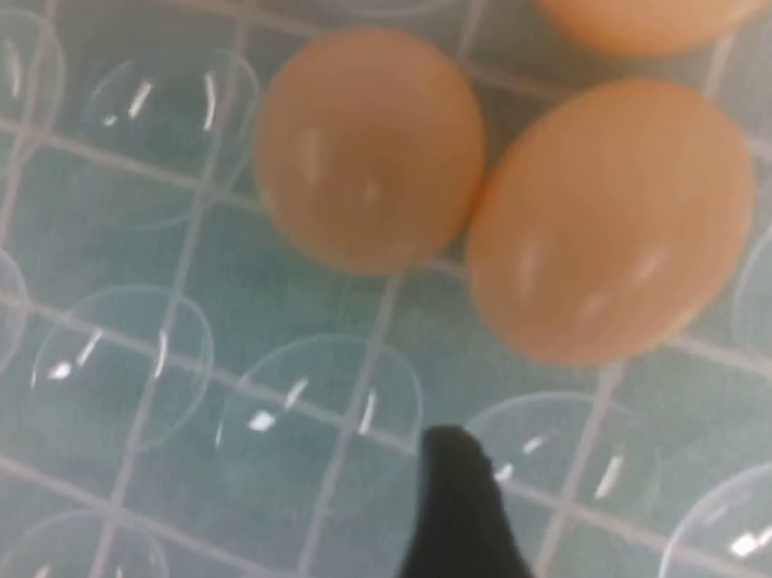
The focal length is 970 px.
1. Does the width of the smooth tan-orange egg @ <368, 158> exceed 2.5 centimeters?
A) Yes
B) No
A) Yes
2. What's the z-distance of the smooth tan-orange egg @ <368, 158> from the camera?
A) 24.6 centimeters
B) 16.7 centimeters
B) 16.7 centimeters
